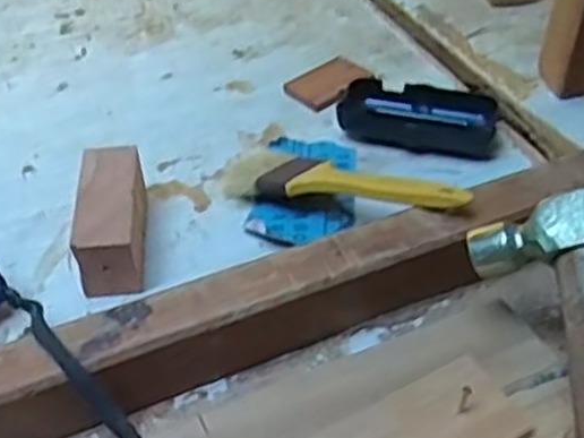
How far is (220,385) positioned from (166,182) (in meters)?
0.18

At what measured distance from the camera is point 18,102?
0.63 meters

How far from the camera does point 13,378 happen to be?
1.225 feet

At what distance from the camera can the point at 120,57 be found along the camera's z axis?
67.8 cm

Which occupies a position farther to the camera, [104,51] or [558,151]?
[104,51]

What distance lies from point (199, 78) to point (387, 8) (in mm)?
197

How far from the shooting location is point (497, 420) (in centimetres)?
37.9

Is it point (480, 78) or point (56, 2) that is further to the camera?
point (56, 2)

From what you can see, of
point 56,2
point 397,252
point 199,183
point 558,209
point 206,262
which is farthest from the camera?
point 56,2

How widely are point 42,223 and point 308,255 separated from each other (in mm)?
199

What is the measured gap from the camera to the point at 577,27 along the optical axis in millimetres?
583

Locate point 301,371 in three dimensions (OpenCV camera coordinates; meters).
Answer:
(0.005, 0.082, 0.430)

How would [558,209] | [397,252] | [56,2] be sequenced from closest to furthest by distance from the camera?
1. [558,209]
2. [397,252]
3. [56,2]

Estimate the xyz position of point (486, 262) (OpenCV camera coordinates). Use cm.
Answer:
(9.6, 2.1, 39.8)

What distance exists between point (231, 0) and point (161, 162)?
24.0cm

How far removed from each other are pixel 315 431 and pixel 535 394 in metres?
0.11

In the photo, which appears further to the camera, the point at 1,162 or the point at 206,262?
the point at 1,162

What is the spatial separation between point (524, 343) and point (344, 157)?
205 millimetres

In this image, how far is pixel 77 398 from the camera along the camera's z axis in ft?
1.24

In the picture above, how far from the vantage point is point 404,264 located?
0.43 metres

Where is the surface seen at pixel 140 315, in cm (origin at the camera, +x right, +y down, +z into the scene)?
(-7.6, 4.8, 40.2)

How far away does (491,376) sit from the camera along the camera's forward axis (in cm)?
39.3

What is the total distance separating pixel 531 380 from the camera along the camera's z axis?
40.0 centimetres
